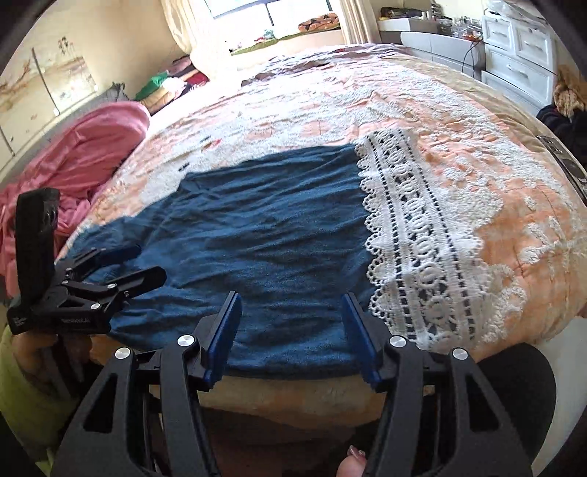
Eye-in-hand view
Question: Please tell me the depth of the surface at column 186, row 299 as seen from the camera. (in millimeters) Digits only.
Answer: 155

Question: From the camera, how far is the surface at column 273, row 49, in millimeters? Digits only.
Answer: 2003

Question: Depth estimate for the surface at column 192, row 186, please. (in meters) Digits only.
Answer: 0.262

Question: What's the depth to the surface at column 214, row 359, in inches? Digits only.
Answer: 2.7

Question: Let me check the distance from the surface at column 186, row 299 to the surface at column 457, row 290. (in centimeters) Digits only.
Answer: 17.5

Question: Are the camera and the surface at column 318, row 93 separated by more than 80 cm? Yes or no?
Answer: No.

